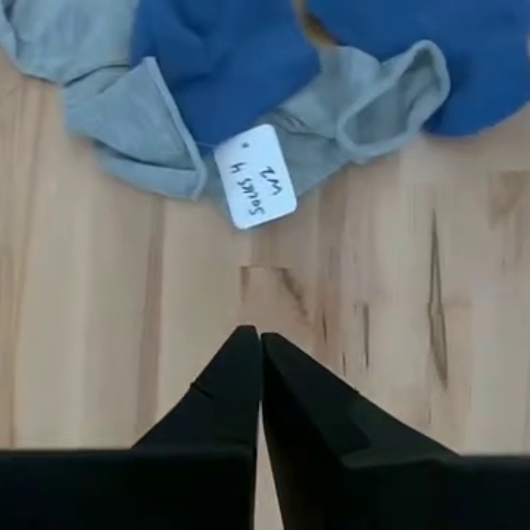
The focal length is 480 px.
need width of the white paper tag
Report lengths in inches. ~1.4 inches
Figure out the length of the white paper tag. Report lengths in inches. ~2.0 inches
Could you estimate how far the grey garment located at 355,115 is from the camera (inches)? ~9.8 inches
